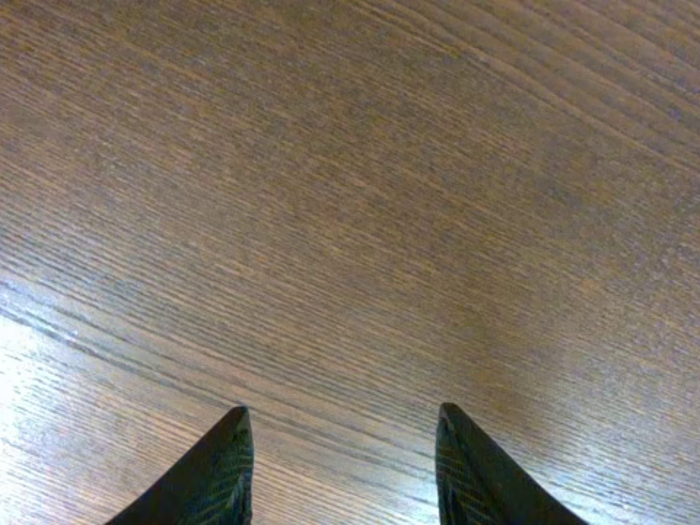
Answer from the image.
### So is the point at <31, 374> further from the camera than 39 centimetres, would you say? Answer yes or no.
No.

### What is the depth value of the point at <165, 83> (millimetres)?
Approximately 175 millimetres.

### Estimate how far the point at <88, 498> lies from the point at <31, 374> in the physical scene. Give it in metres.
Approximately 0.060 metres.

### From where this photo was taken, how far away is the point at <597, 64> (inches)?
Approximately 6.8 inches.

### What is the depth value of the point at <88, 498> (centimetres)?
Approximately 20.4 centimetres.

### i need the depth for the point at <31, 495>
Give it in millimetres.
Approximately 203 millimetres.

